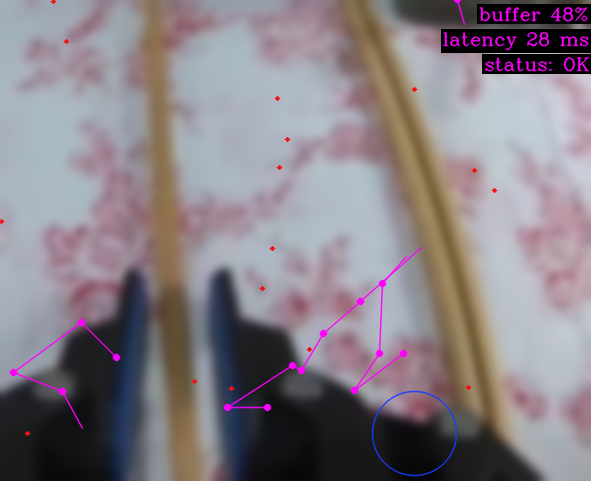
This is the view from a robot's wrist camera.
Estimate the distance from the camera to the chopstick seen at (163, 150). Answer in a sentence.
The z-distance from the camera to the chopstick seen at (163, 150) is 154 millimetres.
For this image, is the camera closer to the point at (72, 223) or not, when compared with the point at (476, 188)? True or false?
true
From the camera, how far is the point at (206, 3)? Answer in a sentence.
From the viewpoint of this photo, the point at (206, 3) is 198 millimetres away.
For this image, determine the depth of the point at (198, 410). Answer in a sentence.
The range from the camera to the point at (198, 410) is 119 millimetres.
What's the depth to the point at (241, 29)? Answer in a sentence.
The distance from the camera to the point at (241, 29) is 193 millimetres.
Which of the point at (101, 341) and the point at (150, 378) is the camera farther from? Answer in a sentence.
From the camera's viewpoint, the farther of the point at (101, 341) and the point at (150, 378) is the point at (150, 378).
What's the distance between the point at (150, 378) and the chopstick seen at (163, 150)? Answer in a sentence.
The actual distance between the point at (150, 378) and the chopstick seen at (163, 150) is close to 72 millimetres.
